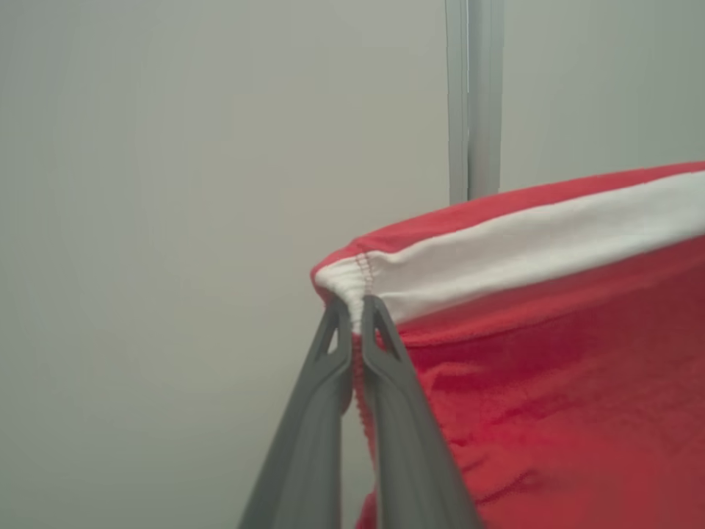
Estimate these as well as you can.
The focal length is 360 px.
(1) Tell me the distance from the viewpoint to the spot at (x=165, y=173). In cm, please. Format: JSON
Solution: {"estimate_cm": 35.2}
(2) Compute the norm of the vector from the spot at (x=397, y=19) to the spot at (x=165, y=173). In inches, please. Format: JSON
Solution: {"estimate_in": 11.6}
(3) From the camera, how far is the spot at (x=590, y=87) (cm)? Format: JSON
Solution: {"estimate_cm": 49.9}
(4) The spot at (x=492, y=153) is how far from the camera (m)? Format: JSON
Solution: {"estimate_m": 0.486}
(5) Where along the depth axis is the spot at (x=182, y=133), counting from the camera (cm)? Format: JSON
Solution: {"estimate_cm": 34.9}
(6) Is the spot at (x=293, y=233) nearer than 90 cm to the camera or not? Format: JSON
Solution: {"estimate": true}
